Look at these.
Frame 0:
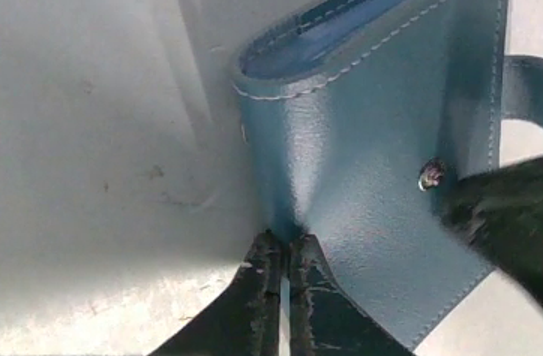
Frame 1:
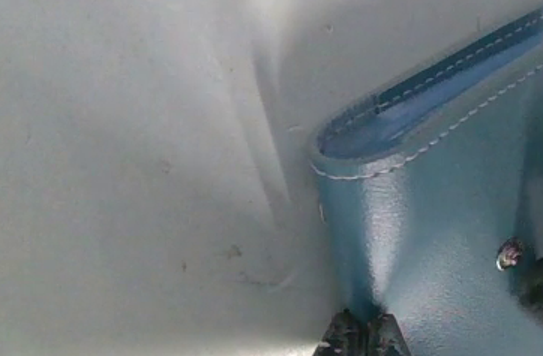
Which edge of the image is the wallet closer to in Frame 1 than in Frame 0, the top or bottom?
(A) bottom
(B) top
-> A
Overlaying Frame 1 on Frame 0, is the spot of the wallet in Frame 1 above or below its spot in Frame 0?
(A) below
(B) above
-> A
